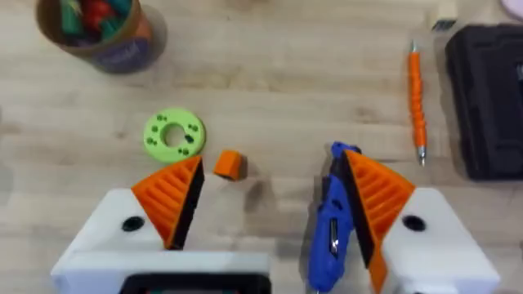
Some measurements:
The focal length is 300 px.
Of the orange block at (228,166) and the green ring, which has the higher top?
orange block
